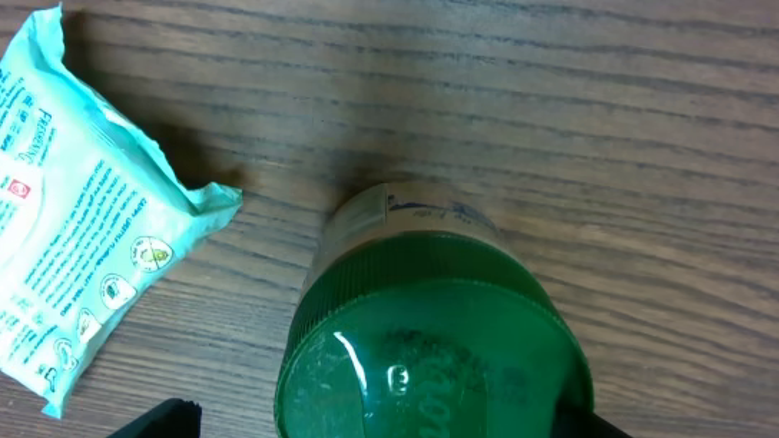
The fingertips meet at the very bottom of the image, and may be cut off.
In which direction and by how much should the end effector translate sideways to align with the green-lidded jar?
right 0.4 inches
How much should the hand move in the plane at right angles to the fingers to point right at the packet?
left 3.8 inches / up 0.9 inches
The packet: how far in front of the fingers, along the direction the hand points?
about 2.4 inches
